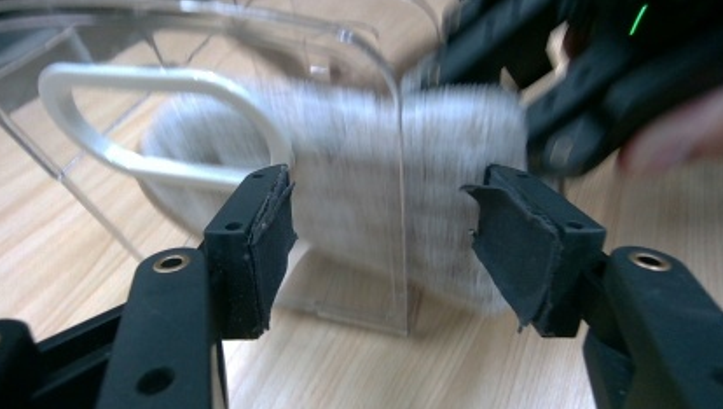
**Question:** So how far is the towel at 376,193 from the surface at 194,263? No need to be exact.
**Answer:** 7 cm.

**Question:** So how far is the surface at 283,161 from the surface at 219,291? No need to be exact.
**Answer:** 6 cm.

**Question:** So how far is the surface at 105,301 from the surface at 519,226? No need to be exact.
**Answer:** 22 cm.

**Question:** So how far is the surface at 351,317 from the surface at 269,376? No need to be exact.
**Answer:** 5 cm.

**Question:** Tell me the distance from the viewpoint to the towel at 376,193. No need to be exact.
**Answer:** 13 cm.

